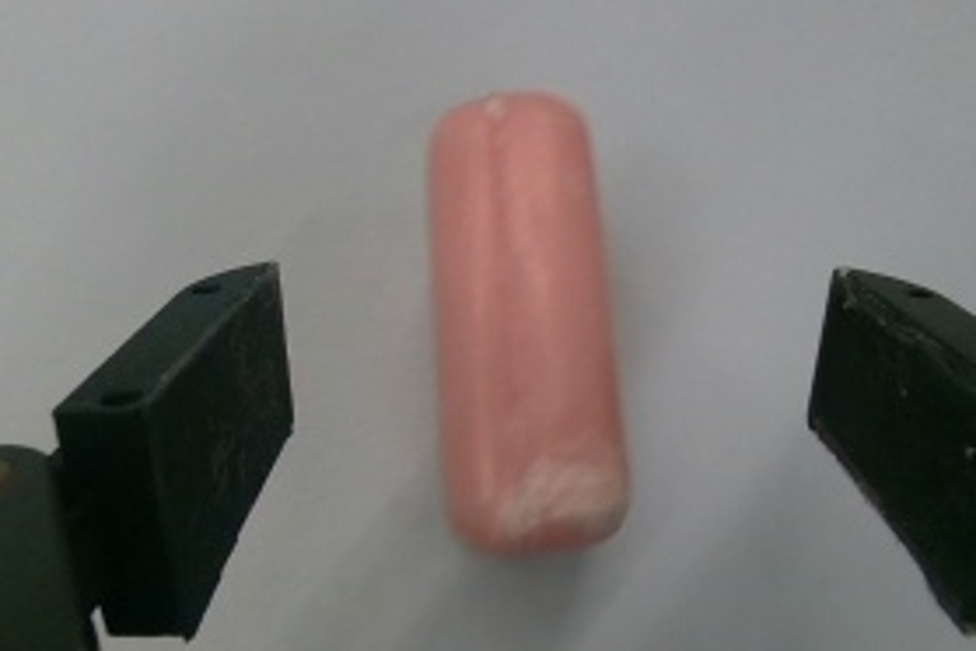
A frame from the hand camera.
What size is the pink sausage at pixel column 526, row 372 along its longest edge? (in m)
~0.077 metres
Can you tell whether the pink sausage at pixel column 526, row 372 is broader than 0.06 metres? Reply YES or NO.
NO
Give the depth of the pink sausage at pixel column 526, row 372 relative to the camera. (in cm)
~11.9 centimetres
